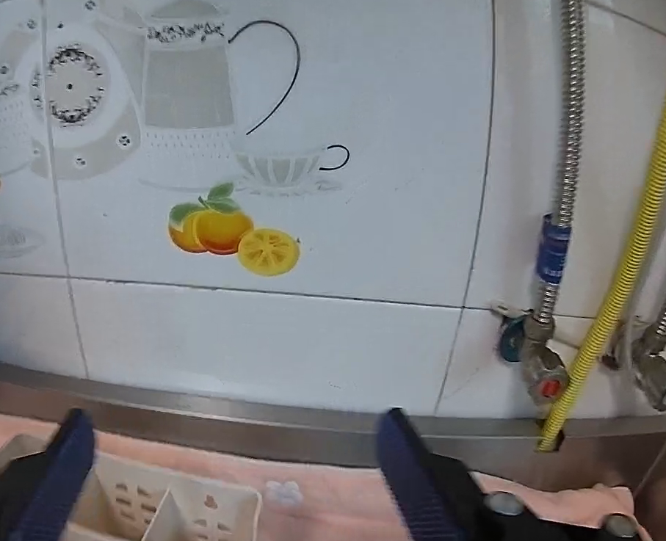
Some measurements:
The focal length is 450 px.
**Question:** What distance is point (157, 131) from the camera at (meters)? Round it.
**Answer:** Approximately 0.30 meters

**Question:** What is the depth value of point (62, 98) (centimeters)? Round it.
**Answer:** Approximately 28 centimeters

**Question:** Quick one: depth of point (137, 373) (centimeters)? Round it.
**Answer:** Approximately 38 centimeters

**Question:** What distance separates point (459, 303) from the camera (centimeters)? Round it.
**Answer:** Approximately 35 centimeters

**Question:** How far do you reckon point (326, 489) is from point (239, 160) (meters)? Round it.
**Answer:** Approximately 0.29 meters

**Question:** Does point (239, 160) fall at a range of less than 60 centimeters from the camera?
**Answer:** Yes

